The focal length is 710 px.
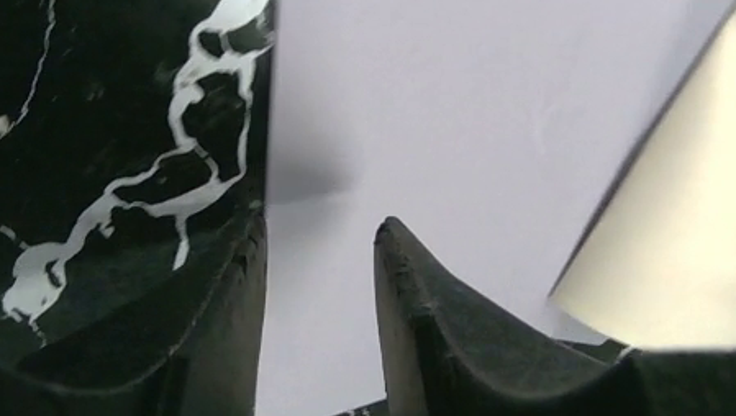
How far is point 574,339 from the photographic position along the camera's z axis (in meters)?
0.27

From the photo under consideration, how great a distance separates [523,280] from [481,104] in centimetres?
7.9

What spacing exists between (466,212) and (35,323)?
10.7 cm

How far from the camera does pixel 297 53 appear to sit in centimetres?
13.3

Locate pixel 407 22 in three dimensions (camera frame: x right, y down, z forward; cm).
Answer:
(0.8, -3.7, 14.0)

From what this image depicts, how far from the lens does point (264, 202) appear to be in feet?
0.51

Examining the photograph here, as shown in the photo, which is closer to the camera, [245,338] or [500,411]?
[500,411]

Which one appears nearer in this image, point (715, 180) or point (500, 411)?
point (500, 411)

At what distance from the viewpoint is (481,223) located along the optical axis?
7.70 inches

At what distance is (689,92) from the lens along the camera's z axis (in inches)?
7.56

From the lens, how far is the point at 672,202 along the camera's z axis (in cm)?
20.9

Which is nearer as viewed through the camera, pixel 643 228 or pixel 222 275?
pixel 222 275

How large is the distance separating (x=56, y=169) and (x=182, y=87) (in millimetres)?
27

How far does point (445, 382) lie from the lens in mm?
70

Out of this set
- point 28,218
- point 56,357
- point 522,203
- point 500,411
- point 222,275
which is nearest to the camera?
point 500,411

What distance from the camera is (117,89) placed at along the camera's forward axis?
0.395 feet

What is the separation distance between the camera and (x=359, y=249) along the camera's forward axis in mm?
180

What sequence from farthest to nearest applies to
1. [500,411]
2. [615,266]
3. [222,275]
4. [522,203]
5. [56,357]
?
[615,266] → [522,203] → [222,275] → [56,357] → [500,411]

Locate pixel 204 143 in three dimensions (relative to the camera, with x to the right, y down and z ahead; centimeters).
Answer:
(-3.2, -1.3, 13.7)

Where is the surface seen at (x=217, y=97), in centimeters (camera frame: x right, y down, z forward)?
(-2.8, -2.1, 13.1)

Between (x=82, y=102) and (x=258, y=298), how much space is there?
0.05 metres

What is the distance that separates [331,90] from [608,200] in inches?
4.31

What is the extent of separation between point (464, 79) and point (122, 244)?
0.267 feet
